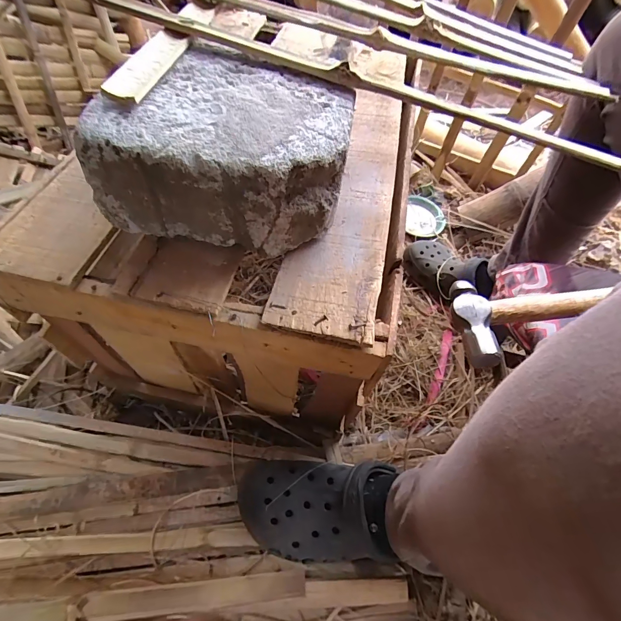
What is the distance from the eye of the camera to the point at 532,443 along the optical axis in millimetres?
112

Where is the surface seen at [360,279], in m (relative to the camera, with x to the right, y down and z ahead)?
(0.043, -0.027, 0.304)

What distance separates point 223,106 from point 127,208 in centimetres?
11.0

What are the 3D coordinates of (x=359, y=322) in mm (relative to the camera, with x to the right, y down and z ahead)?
(39, 10, 279)

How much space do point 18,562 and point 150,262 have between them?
414mm

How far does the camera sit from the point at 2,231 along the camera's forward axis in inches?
12.07

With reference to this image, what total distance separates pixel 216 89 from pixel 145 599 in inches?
20.47

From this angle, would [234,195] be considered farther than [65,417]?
No

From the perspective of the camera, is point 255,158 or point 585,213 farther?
point 585,213

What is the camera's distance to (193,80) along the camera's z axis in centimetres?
28.2

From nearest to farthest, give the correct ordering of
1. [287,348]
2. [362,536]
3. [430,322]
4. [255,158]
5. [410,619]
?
[255,158], [287,348], [362,536], [410,619], [430,322]

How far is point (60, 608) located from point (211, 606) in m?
0.16

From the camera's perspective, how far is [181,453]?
19.03 inches

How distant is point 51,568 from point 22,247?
379 mm

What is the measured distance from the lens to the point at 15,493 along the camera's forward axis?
434 mm

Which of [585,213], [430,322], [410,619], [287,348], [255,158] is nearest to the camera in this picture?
[255,158]

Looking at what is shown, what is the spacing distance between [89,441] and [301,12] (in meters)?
0.56

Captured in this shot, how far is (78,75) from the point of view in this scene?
0.76 m

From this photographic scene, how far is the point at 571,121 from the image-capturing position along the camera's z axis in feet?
1.58

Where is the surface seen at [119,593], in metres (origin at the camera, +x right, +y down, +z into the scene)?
(-0.212, 0.313, 0.385)

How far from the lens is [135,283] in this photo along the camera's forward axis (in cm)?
28.9

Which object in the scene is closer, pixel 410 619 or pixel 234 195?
pixel 234 195

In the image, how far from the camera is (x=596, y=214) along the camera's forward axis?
51.8 cm
